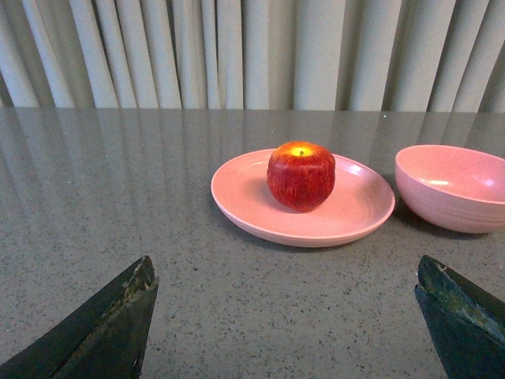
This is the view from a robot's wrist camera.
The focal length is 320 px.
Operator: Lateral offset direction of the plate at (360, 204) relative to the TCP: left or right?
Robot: right
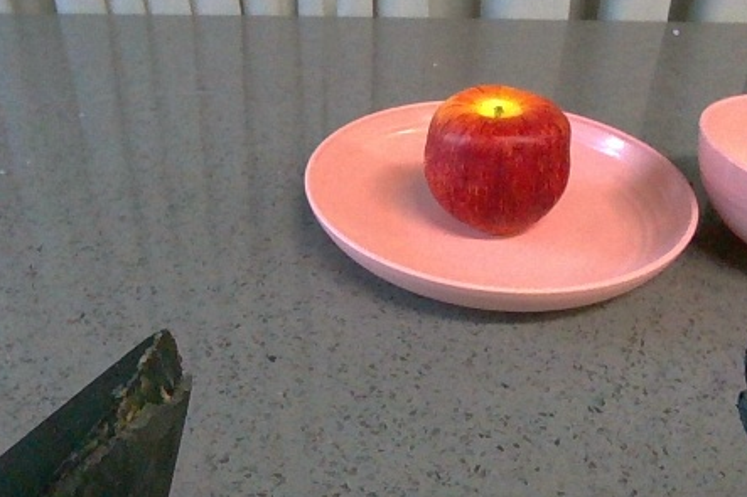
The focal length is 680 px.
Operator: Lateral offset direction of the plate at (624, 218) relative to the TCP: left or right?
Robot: right
